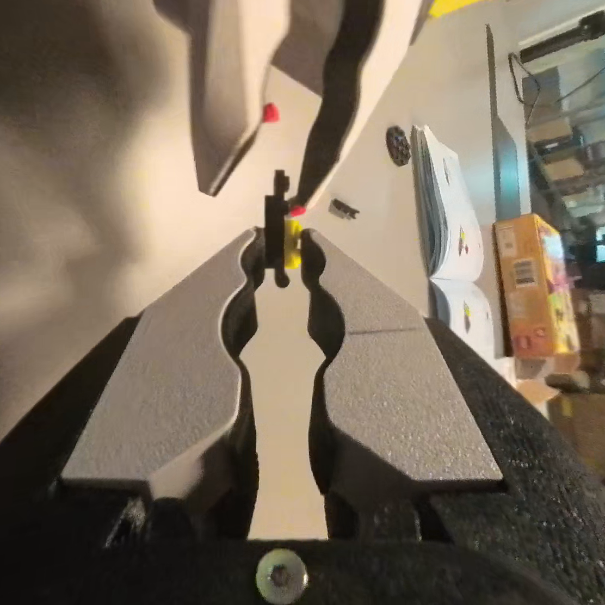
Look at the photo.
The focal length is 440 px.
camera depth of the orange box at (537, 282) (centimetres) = 49.7
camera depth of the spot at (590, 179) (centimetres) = 414.4
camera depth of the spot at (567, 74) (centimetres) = 363.3
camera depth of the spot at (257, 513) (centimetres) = 20.2
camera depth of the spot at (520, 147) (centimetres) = 68.8
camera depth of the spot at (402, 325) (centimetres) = 9.5
